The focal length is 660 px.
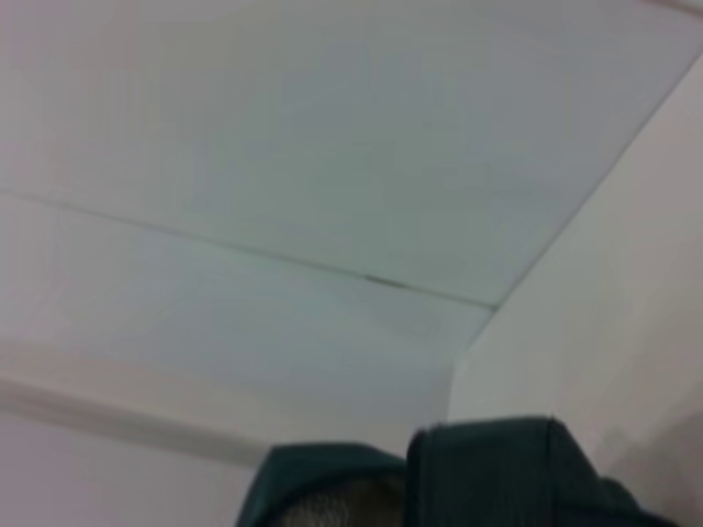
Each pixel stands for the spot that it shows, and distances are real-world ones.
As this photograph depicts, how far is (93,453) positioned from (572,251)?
113.5 cm

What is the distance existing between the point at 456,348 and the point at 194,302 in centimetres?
32.7

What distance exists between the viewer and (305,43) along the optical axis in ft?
1.550

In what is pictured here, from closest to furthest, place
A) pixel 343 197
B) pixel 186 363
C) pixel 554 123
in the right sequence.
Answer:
pixel 554 123
pixel 343 197
pixel 186 363

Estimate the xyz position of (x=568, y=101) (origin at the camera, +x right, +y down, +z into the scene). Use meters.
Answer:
(0.149, -0.117, 0.476)

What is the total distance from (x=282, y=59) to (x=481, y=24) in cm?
14.5

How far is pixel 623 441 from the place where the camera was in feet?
1.261

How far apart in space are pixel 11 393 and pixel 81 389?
23.8 cm

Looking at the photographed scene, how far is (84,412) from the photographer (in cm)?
135.9

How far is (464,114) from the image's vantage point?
502 millimetres

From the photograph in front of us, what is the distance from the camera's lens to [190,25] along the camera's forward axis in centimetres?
47.8

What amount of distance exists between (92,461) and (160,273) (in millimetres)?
748

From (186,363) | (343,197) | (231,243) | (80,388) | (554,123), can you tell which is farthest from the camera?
(80,388)

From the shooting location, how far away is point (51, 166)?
0.641 metres

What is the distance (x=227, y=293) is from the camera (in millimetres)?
791

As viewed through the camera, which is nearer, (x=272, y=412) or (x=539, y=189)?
(x=539, y=189)

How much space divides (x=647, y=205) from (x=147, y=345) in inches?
28.77

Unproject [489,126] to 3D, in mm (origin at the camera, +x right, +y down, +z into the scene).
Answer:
(99, -106, 508)

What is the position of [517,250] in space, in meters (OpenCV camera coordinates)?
(0.150, -0.014, 0.627)

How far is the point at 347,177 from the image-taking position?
0.581 meters

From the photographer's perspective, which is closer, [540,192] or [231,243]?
[540,192]

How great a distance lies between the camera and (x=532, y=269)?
0.646 m
